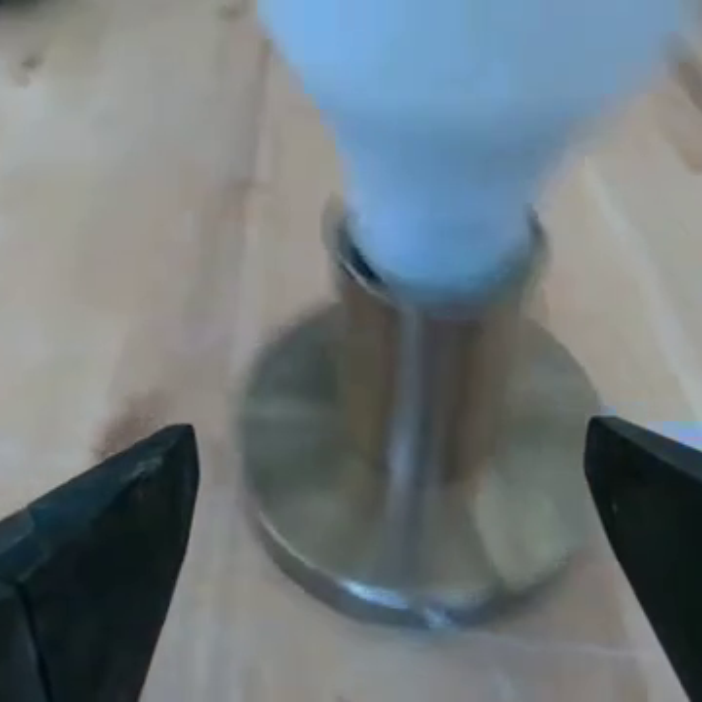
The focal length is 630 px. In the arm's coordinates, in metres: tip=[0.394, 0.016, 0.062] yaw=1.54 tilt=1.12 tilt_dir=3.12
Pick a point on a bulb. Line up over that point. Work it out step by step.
Bulb: at (476, 139)
Where the gripper would land: (381, 590)
Gap right in the picture: about 0.010 m
Gap up in the picture: about 0.018 m
Picture right, in the arm's axes = (cos(yaw), sin(yaw)) = (cos(1.54), sin(1.54)) = (0.031, 1.000)
Picture up, in the arm's axes = (-sin(yaw), cos(yaw)) = (-1.000, 0.031)
Move = gap right * picture right + gap up * picture up = 0.010 * (0.031, 1.000) + 0.018 * (-1.000, 0.031) = (-0.018, 0.011) m
Goal = tip + move = (0.394, 0.016) + (-0.018, 0.011) = (0.376, 0.027) m
Distance to move = sqrt((-0.018)^2 + 0.011^2) = 0.021 m
Lined up before the move (within 0.02 m)? 0.021 >= 0.02, so no
